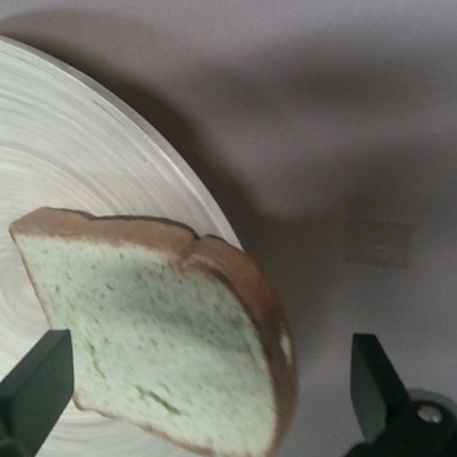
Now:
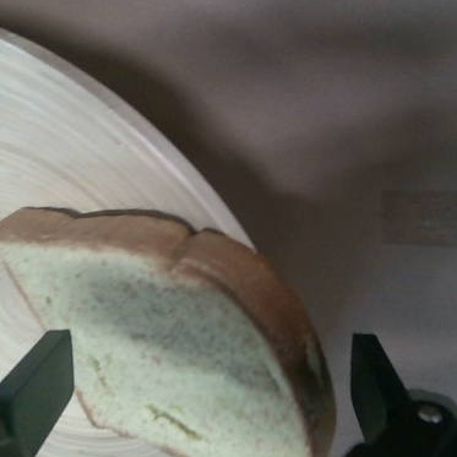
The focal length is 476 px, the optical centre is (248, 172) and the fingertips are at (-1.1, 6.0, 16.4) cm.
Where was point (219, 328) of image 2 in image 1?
[214, 313]
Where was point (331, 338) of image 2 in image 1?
[297, 338]
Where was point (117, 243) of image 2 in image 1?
[135, 240]
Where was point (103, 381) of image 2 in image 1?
[97, 364]
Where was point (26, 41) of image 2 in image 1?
[78, 71]
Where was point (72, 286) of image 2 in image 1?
[86, 275]
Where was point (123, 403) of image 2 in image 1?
[112, 384]
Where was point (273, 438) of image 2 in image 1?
[247, 408]
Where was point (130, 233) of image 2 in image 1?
[147, 233]
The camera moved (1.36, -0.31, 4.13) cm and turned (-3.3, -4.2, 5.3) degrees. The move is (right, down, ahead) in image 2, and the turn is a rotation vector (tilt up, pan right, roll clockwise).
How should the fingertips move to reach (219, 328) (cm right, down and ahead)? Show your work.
Same point in image 1: (214, 313)
Lens distortion: small
Without the rotation = (214, 313) rotated by (3.3, 4.2, -5.3) degrees = (261, 284)
Parallax in y = 284 - 328 = -44 px
Pixels from centre = 284 - 172 = 112 px
Depth = (focal length × move down - pixels from centre × move ahead) / parallax = (476 × (-0.31) - 112 × 4.13) / (-44) = (-147.56 - 462.56) / (-44) = -610.12 / (-44) = 13.9 cm
Right of the camera = (x - centre x) × depth / focal length = (219 - 248) × 13.9 / 476 = -0.8 cm
Down from the camera = (y - centre y) × depth / focal length = (328 - 172) × 13.9 / 476 = 4.6 cm
Offset = (right, down, depth) - fingertips = (-0.8, 4.6, 13.9) - (-1.1, 6.0, 16.4) = (0.3, -1.4, -2.5) cm
Between the fingers? maybe
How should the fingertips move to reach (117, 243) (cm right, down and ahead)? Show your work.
Same point in image 1: (135, 240)
Lens distortion: small
Without the rotation = (135, 240) rotated by (3.3, 4.2, -5.3) degrees = (177, 220)
Parallax in x = 177 - 117 = 60 px
Pixels from centre = 177 - 248 = -71 px
Depth = (focal length × move right - pixels from centre × move ahead) / parallax = (476 × 1.36 - (-71) × 4.13) / 60 = (647.36 - (-293.23)) / 60 = 940.59 / 60 = 15.7 cm
Right of the camera = (x - centre x) × depth / focal length = (117 - 248) × 15.7 / 476 = -4.3 cm
Down from the camera = (y - centre y) × depth / focal length = (243 - 172) × 15.7 / 476 = 2.3 cm
Offset = (right, down, depth) - fingertips = (-4.3, 2.3, 15.7) - (-1.1, 6.0, 16.4) = (-3.2, -3.7, -0.7) cm
Between the fingers? no
